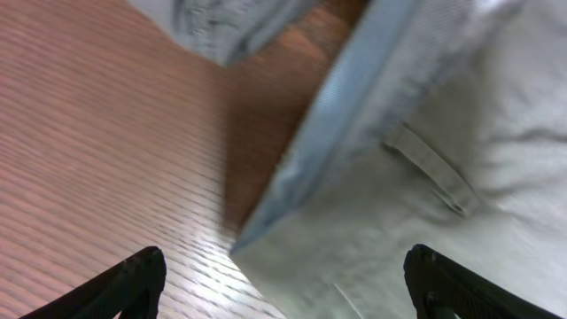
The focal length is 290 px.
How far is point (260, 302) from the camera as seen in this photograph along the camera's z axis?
14.5 centimetres

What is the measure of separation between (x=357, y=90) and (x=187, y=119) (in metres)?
0.08

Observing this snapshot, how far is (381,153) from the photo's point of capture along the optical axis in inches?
5.36

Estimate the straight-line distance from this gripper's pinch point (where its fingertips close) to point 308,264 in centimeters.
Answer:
4.6

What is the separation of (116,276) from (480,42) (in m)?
0.17

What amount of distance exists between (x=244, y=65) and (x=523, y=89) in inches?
5.20

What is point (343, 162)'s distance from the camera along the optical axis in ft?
0.45

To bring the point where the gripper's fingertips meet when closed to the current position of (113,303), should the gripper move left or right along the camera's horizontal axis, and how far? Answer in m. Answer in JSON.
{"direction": "left", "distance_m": 0.041}

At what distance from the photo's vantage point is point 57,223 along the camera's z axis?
5.73 inches

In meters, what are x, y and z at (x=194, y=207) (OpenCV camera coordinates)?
(-0.046, 0.024, 0.143)

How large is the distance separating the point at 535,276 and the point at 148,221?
0.19 meters

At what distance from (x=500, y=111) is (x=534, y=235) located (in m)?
0.06

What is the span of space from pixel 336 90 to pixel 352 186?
46mm

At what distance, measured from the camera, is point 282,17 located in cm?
11.7

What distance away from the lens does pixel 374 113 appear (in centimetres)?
13.4

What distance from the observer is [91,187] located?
5.66 inches

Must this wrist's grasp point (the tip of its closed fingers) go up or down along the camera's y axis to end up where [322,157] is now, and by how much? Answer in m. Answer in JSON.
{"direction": "up", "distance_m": 0.035}

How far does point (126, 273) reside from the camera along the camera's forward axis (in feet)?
0.24

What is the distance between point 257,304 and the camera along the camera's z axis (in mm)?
145

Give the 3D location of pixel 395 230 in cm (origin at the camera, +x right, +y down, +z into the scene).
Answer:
(5.3, 3.4, 13.8)

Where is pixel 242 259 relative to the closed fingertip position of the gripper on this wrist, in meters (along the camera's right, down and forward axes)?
(-0.020, 0.014, 0.043)

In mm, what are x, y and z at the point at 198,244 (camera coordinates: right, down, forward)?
(-44, 42, 144)
